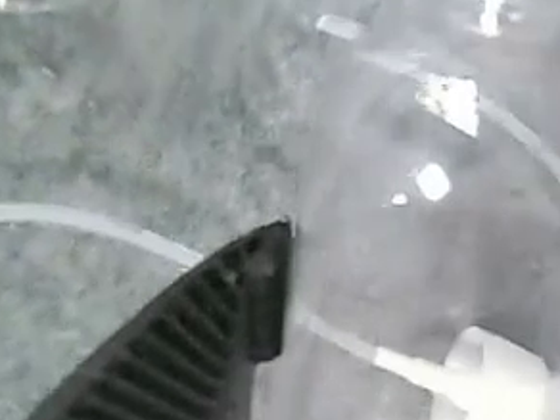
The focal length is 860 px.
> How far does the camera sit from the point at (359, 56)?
I'd say 16.1 cm.
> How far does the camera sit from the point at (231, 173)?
I'd say 17.1 cm.
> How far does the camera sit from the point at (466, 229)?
I'd say 17.0 cm.
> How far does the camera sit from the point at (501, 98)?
I'd say 16.1 cm.
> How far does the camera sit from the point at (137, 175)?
I'd say 17.3 cm.
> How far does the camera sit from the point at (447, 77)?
I'd say 16.1 cm.
